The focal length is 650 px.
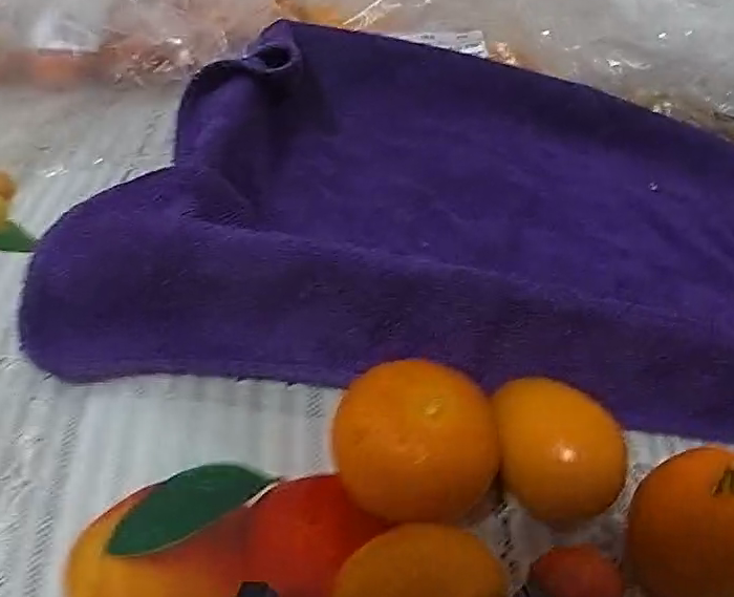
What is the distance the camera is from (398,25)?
334 millimetres

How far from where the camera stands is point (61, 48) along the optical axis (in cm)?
28.2

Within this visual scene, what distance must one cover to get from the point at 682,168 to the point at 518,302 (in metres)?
0.24

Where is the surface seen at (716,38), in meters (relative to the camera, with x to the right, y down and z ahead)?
(0.221, -0.183, 0.355)

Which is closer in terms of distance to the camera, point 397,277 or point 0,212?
point 397,277

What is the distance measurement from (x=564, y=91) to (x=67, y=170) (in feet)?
0.81

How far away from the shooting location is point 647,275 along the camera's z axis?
0.25 m

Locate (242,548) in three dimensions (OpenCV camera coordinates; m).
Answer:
(-0.028, 0.054, 0.133)

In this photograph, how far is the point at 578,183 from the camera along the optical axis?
304 millimetres

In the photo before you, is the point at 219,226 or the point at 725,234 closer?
the point at 219,226

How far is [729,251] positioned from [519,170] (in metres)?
0.11

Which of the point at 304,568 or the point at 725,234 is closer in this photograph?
the point at 304,568

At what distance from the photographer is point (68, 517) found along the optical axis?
0.13m

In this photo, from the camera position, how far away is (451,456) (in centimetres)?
13.4

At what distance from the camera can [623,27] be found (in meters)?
0.36

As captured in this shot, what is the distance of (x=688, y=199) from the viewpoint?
32.4 cm

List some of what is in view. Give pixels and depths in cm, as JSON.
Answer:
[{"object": "purple towel", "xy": [490, 233], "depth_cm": 24.2}, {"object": "small red fruit", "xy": [579, 590], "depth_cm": 12.1}]

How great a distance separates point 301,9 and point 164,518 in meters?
0.28
